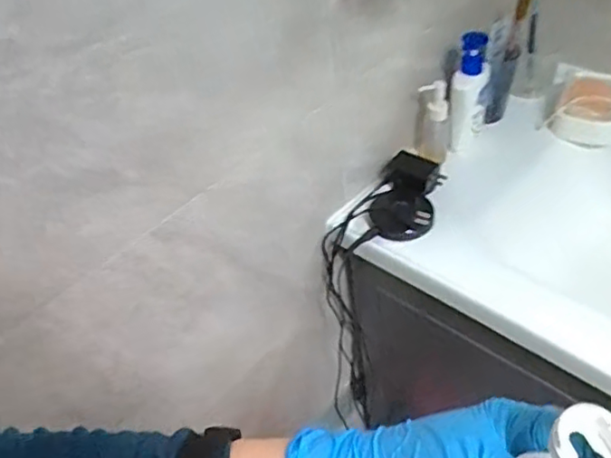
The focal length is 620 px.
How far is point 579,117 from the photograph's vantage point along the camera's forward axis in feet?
3.003

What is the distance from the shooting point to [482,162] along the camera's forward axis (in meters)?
0.910

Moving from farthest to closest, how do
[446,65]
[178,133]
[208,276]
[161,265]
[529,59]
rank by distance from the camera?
[529,59], [446,65], [208,276], [161,265], [178,133]

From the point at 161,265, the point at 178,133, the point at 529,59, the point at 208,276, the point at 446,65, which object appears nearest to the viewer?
the point at 178,133

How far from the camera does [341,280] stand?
2.814 feet

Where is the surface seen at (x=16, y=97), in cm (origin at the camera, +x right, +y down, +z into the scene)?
(-20.5, -9.3, 43.8)

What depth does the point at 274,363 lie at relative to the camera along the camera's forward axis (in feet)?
2.786

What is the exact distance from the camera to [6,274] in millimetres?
517

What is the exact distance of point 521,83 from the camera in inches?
40.28

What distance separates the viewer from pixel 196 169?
611 millimetres

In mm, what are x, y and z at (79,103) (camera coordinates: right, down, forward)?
(-175, -97, 477)

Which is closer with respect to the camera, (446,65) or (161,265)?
(161,265)

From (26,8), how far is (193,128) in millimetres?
173

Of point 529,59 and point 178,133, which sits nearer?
point 178,133

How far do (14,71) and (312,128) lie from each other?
0.366 meters

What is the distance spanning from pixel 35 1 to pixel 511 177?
2.264 feet

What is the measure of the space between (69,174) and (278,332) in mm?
418

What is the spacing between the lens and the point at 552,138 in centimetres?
93.1

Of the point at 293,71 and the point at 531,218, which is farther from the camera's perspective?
the point at 531,218

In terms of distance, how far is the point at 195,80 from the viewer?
1.843 feet

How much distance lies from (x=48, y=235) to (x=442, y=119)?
0.562 metres

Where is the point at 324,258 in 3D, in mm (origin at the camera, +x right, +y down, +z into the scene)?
(27, 42, 879)

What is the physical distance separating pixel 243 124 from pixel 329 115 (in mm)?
135
